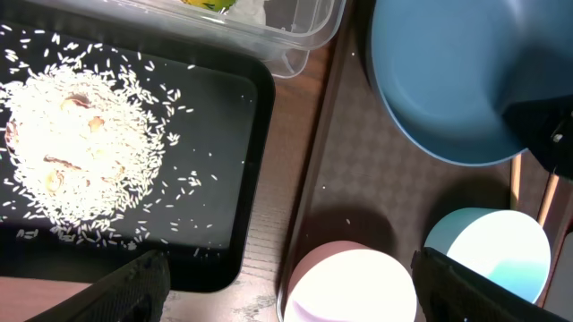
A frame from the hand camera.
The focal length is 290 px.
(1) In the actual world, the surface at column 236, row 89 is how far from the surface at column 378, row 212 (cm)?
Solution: About 18.0 cm
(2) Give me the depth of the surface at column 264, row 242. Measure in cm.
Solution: About 27.5 cm
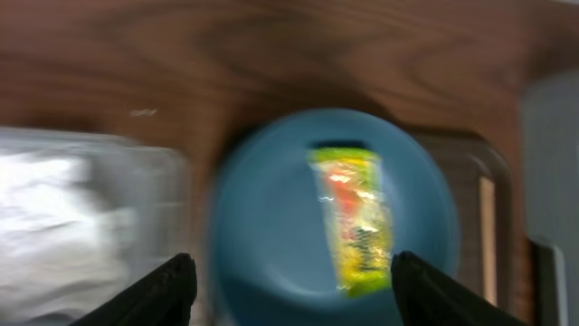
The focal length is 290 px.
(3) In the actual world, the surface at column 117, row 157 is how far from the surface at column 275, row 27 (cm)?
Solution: About 18.4 cm
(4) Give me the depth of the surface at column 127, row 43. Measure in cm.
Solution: About 25.7 cm
